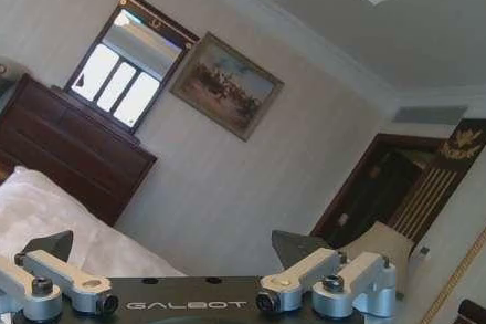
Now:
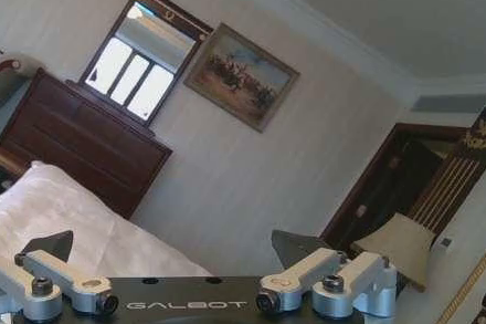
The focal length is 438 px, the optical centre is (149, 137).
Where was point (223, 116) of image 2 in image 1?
[208, 124]
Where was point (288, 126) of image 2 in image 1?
[272, 135]
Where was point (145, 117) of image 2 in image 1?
[130, 124]
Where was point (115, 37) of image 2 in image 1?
[102, 43]
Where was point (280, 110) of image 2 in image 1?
[264, 118]
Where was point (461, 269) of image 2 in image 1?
[438, 277]
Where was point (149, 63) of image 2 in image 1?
[136, 70]
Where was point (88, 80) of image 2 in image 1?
[74, 86]
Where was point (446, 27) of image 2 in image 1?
[425, 40]
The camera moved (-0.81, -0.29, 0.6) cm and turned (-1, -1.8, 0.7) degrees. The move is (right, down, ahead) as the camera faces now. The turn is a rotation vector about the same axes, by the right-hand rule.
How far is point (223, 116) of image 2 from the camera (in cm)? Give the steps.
Match in image 1: (208, 124)
Lens distortion: small
With the camera's turn undone = (208, 124) rotated by (1, 1.8, -0.7) degrees = (222, 115)
Shift in x = 222 - 223 = -1 px, too small to triangulate
Depth ≈ 367.2 cm
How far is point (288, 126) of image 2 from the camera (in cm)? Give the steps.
Match in image 1: (272, 135)
Lens distortion: small
With the camera's turn undone = (272, 135) rotated by (1, 1.8, -0.7) degrees = (287, 126)
Shift in x = 287 - 288 = -1 px, too small to triangulate
Depth ≈ 369.6 cm
